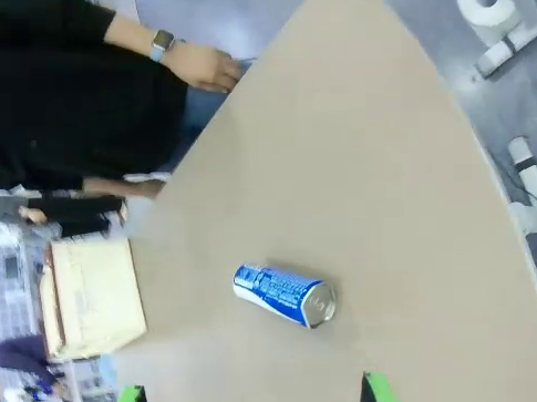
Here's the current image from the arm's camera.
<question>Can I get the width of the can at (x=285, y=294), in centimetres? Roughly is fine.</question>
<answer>Roughly 5 centimetres.</answer>
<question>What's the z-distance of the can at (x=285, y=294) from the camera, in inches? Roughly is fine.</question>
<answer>About 16 inches from the camera.</answer>
